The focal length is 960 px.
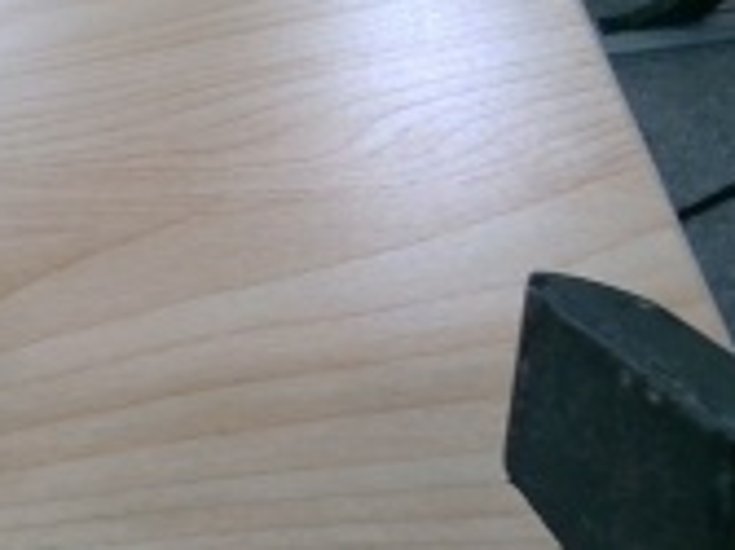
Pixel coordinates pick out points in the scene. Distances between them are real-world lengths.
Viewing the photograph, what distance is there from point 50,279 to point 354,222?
61 millimetres

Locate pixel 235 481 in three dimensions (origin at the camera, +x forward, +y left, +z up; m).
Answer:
(0.149, 0.021, -0.032)

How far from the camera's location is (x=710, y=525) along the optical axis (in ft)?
0.257

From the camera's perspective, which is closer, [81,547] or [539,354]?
[539,354]

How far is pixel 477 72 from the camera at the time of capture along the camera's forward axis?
21.9 centimetres

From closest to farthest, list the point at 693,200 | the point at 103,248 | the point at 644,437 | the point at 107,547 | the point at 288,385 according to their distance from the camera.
the point at 644,437 → the point at 107,547 → the point at 288,385 → the point at 103,248 → the point at 693,200

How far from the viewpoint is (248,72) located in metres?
0.228

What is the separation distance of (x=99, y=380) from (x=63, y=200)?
5.4 centimetres

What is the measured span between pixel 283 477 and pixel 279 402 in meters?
0.015

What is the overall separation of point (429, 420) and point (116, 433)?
0.051 m

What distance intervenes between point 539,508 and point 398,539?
0.146 ft

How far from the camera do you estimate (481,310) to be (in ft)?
0.562

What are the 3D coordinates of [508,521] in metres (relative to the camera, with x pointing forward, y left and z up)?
(0.143, -0.019, -0.035)

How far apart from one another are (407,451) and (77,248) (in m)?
0.082

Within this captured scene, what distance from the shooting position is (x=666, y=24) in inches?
54.53

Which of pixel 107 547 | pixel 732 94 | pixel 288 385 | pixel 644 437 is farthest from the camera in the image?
pixel 732 94

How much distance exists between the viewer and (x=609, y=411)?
3.55 inches

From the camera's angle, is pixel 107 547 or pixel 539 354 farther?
pixel 107 547

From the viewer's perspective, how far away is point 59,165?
21.0 centimetres

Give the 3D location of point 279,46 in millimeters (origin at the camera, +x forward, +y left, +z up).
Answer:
(235, 22, 56)

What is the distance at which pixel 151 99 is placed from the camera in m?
0.224

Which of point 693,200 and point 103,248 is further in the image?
point 693,200

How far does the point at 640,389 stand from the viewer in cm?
8.6
